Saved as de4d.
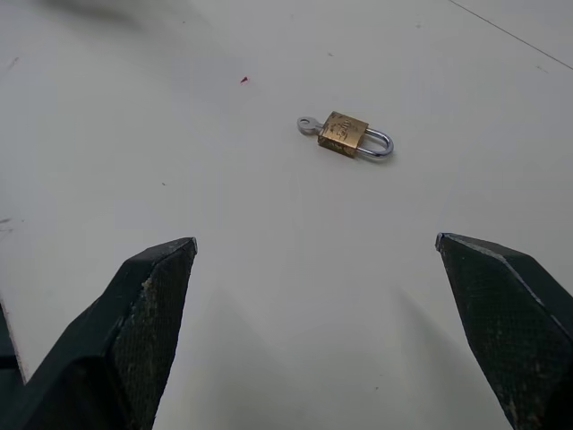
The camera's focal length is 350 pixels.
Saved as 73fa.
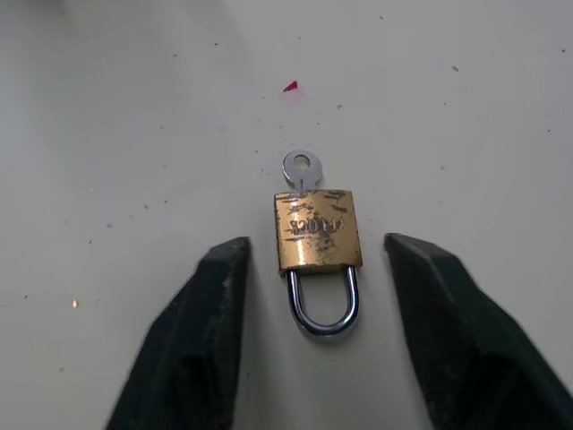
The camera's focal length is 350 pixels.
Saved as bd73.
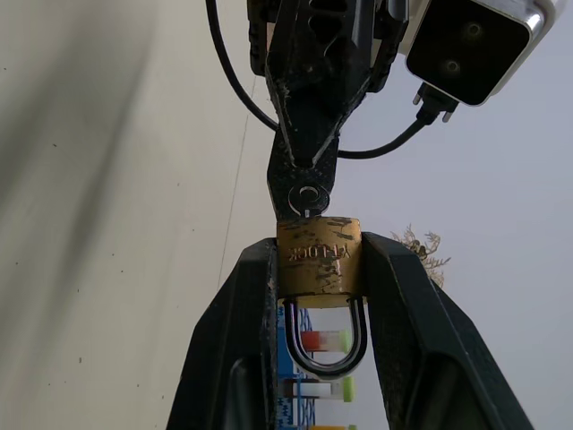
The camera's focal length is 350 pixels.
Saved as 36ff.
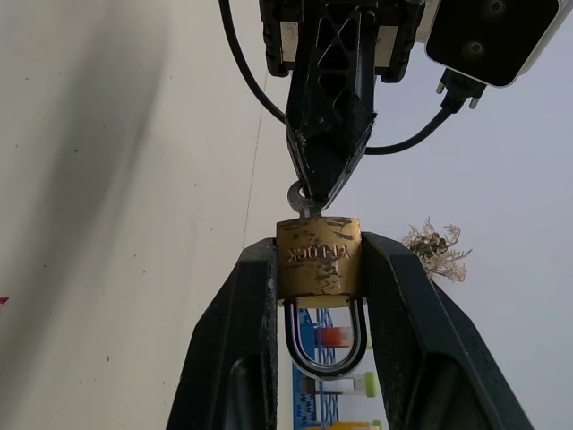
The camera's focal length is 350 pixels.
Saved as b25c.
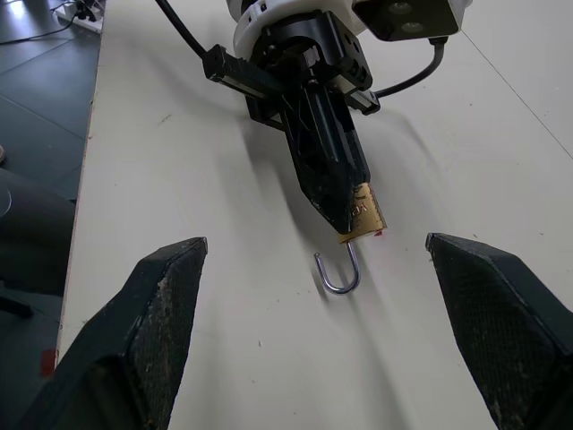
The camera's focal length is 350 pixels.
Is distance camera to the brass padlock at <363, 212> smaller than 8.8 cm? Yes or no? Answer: no
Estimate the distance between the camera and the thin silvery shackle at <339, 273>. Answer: 19.1 cm
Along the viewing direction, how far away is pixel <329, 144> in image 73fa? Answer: 12.8 cm
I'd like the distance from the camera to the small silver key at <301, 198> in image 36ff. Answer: 10.6 cm
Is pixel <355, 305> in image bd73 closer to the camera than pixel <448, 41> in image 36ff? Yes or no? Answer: yes
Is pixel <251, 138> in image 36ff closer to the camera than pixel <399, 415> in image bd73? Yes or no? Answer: no
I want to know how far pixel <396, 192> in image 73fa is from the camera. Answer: 12.4 cm
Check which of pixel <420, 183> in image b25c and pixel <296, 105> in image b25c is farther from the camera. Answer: pixel <420, 183> in image b25c
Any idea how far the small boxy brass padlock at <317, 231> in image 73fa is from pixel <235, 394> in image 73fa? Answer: 4.8 cm
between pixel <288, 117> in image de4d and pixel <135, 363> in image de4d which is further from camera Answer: pixel <288, 117> in image de4d
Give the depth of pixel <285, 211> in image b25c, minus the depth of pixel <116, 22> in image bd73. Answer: -3.9 cm
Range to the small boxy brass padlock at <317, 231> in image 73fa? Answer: 10.3 cm
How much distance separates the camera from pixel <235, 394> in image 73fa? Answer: 8.6 cm
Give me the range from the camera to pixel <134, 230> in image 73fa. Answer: 10.9 cm
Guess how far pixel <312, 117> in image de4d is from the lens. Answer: 21.9 cm
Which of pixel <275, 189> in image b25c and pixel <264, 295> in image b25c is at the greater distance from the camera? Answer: pixel <275, 189> in image b25c
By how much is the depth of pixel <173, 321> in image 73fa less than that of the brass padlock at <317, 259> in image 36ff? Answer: 2.3 cm
